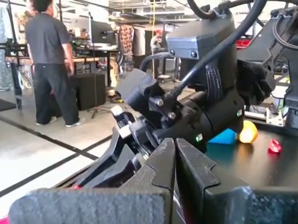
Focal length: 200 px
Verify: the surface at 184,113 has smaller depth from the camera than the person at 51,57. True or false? true
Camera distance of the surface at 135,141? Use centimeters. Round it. 21
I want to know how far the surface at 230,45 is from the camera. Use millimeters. 165
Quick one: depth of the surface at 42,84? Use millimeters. 2525
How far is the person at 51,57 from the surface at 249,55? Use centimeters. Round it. 242
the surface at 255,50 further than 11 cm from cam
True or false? true
